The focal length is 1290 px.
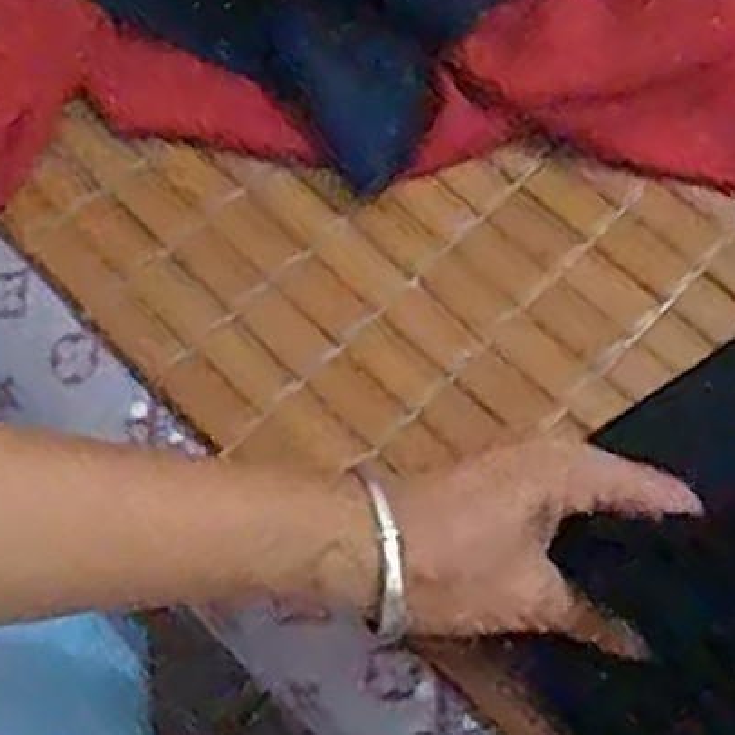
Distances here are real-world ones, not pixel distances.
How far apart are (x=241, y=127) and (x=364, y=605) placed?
244 mm

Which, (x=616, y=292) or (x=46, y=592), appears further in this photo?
(x=616, y=292)

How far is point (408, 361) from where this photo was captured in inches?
20.99

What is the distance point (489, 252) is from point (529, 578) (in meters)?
0.18

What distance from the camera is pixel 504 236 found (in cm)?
55.4

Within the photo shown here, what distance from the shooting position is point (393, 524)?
15.80 inches

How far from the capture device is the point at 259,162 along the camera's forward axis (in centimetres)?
56.3

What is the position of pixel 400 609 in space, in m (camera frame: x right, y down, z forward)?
(0.010, 0.074, 0.405)

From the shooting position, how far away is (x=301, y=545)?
389mm

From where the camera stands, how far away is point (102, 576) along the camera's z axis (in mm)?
369

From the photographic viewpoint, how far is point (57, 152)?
1.792 ft

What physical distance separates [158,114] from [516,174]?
15.9cm

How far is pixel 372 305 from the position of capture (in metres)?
0.54

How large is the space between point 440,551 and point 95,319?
0.669ft

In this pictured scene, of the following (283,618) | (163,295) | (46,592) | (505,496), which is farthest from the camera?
(163,295)

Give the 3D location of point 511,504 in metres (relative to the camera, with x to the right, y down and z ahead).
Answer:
(0.045, 0.042, 0.411)

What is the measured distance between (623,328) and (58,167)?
9.78 inches

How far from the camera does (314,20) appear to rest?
568mm

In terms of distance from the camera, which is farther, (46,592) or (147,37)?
(147,37)

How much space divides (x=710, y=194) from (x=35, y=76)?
0.967ft

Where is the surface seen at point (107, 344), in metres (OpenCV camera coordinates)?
(-0.107, -0.010, 0.533)

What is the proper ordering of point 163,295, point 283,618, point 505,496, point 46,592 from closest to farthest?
point 46,592
point 505,496
point 283,618
point 163,295

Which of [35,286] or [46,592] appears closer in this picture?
[46,592]
